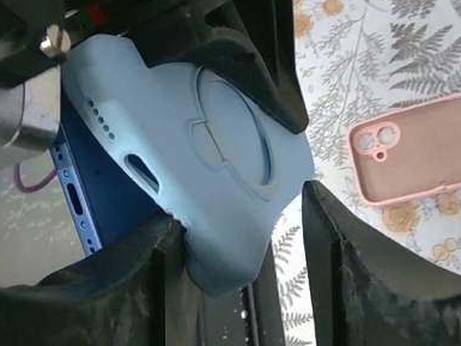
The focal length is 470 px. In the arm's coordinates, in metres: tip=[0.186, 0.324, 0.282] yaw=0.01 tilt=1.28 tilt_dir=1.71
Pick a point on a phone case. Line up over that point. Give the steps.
Phone case: pixel (193, 150)
Going straight down, the gripper lands at: (251, 193)
Offset right in the image ≈ -0.007 m
Offset up in the image ≈ 0.008 m
Image right, in the arm's axes = (cos(yaw), sin(yaw)) = (cos(0.01), sin(0.01)) = (1.000, 0.010)
Image up, in the arm's axes = (-sin(yaw), cos(yaw)) = (-0.010, 1.000)
Move = offset right × image right + offset up × image up = -0.007 × (1.000, 0.010) + 0.008 × (-0.010, 1.000) = (-0.007, 0.008) m
Goal = tip + move = (0.186, 0.324) + (-0.007, 0.008) = (0.179, 0.332) m
Distance to move = √((-0.007)² + 0.008²) = 0.011 m
Already lined up (within 0.02 m)? 0.011 < 0.02, so yes
